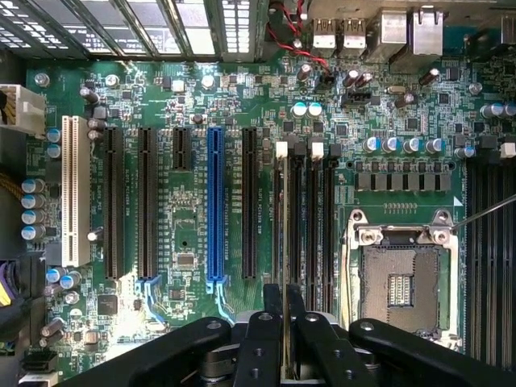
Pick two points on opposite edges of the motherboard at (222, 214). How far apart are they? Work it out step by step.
Physical size ≈ 26.4 cm
Opposite edges: (43, 219), (465, 208)
Apparent size = √((465 - 43)² + (219 - 208)²) = 422 px
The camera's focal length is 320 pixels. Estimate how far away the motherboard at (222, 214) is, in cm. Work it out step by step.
Depth = focal length · physical size / apparent size = 320 · 26.4 / 422 = 20.0 cm
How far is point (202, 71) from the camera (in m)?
0.196
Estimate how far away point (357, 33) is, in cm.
18.3
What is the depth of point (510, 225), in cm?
20.2
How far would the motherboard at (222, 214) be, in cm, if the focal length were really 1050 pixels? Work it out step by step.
Depth = focal length · physical size / apparent size = 1050 · 26.4 / 422 = 65.7 cm
